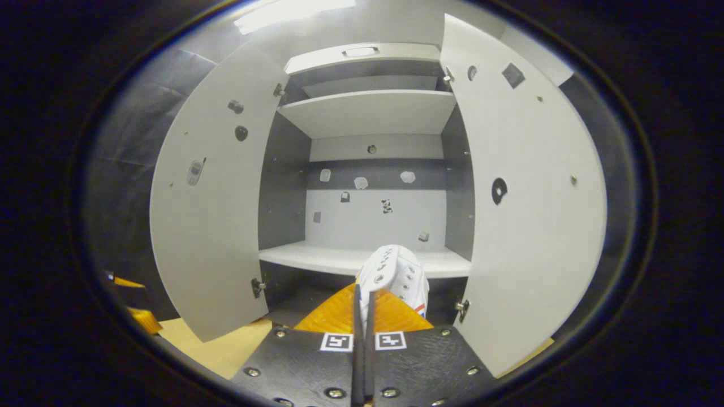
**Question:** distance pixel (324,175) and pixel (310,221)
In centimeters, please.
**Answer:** Straight line: 9.5cm.

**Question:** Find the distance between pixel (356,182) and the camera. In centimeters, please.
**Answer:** It's about 30.1cm away.

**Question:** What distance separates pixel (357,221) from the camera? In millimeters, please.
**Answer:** About 299mm.

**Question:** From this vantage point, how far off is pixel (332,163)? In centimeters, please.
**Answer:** 30.9cm.

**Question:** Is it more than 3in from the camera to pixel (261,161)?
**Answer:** Yes.

